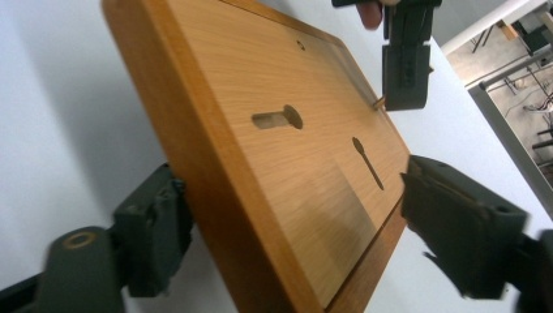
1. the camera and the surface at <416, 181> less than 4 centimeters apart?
nope
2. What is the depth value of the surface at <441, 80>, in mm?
about 360 millimeters
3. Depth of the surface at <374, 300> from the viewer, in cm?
about 15.9 centimeters
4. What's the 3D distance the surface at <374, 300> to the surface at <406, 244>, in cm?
about 5.2 centimeters
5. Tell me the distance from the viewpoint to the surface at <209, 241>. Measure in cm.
about 6.9 centimeters
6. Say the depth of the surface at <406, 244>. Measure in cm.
about 19.3 centimeters
